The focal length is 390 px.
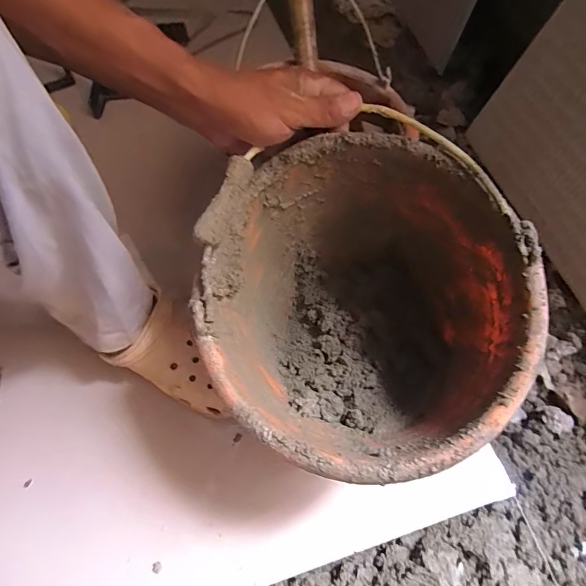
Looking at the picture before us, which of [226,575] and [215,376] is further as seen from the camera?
[226,575]

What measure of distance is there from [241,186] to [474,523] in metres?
0.42

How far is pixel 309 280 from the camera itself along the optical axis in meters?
0.48

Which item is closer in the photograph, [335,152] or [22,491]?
[335,152]

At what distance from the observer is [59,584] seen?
1.236 ft

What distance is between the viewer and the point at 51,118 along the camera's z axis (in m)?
0.26

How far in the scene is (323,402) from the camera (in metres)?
0.37

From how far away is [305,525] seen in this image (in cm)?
39.6

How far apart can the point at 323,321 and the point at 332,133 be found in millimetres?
197

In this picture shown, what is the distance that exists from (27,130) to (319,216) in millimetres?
253

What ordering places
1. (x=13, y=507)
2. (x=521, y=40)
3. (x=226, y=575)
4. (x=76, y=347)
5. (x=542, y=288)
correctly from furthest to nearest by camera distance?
1. (x=521, y=40)
2. (x=76, y=347)
3. (x=13, y=507)
4. (x=226, y=575)
5. (x=542, y=288)

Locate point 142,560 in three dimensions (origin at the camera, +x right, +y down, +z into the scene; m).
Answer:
(-0.149, 0.268, 0.385)

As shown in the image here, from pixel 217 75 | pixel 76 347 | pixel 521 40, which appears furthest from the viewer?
pixel 521 40

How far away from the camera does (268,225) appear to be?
39.4cm

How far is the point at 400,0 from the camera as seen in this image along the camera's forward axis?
95.1 centimetres

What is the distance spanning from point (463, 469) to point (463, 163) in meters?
0.32

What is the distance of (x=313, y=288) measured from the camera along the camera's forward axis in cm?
48.5

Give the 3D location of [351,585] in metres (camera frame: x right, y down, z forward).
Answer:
(0.060, 0.294, 0.368)

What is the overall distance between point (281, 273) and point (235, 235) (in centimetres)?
10.2

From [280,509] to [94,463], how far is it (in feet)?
0.72

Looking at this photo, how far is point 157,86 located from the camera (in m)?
0.33

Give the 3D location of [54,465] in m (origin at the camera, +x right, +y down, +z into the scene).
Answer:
(-0.267, 0.196, 0.451)

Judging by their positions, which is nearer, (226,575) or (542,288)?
(542,288)
